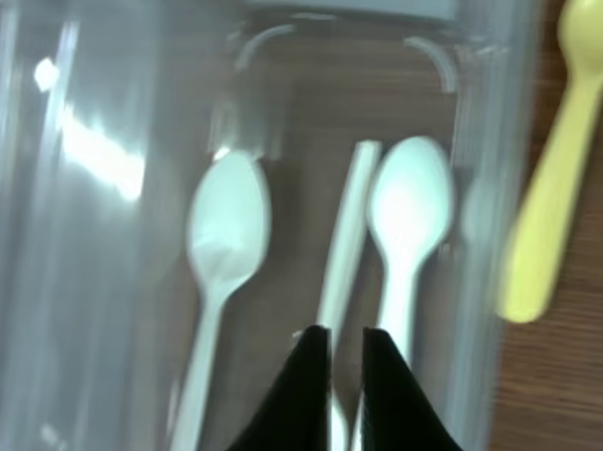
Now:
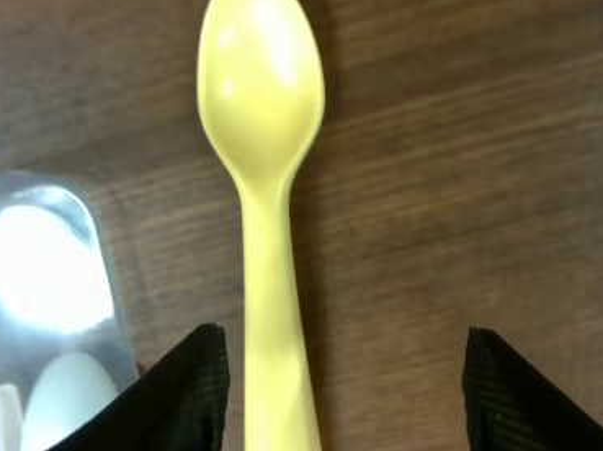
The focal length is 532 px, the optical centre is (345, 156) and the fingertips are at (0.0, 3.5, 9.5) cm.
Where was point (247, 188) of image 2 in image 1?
[582, 74]
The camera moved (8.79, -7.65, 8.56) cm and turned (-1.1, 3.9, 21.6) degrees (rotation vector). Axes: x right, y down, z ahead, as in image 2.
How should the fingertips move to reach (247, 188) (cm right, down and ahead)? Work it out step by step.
Match in image 1: (582, 74)
Lens distortion: small
With the camera's turn undone = (582, 74) rotated by (1.1, -3.9, -21.6) degrees = (494, -7)
Disparity in x = 494 − 247 = 247 px
Pixels from centre = 494 − 345 = 149 px
Depth = (focal length × move right − pixels from centre × move ahead) / disparity = (532 × 8.79 − 149 × 8.56) / 247 = (4676.28 − 1275.44) / 247 = 3400.84 / 247 = 13.8 cm
Right of the camera = (x − centre x) × depth / focal length = (247 − 345) × 13.8 / 532 = -2.5 cm
Down from the camera = (y − centre y) × depth / focal length = (188 − 156) × 13.8 / 532 = 0.8 cm
From the fingertips = (right, down, depth) − fingertips = (-2.5, 0.8, 13.8) − (0.0, 3.5, 9.5) = (-2.5, -2.7, 4.3) cm
Between the fingers? no
